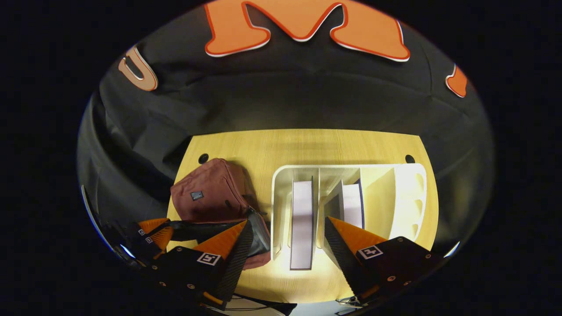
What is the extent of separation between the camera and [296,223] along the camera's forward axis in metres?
0.163

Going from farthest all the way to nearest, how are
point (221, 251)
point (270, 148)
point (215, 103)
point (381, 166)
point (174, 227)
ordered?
point (270, 148)
point (215, 103)
point (381, 166)
point (174, 227)
point (221, 251)

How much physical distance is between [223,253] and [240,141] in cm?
49.8

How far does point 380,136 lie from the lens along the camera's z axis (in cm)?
44.4

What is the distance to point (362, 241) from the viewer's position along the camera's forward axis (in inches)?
3.13

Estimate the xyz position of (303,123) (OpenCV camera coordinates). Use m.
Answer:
(0.072, -0.145, 0.453)

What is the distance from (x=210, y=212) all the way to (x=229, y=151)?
27.2 cm

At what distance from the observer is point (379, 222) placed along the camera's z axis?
0.247m

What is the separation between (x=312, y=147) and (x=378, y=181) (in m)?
0.254

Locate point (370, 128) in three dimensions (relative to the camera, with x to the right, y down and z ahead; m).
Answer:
(0.324, -0.136, 0.433)

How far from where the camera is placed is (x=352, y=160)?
0.429 metres

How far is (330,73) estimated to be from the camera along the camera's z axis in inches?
8.78

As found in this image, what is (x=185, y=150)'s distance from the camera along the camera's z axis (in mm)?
608

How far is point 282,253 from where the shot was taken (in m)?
0.308

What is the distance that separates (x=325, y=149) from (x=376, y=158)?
0.627 feet

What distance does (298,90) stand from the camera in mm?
290

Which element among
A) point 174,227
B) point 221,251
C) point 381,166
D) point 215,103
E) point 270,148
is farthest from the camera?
point 270,148

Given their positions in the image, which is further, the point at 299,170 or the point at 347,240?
the point at 299,170

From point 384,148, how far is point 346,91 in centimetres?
30.6

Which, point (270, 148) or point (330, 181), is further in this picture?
point (270, 148)

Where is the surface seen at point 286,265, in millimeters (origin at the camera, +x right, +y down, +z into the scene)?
(14, 326, 291)

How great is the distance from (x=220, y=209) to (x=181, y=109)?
393mm

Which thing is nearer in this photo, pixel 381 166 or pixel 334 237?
pixel 334 237
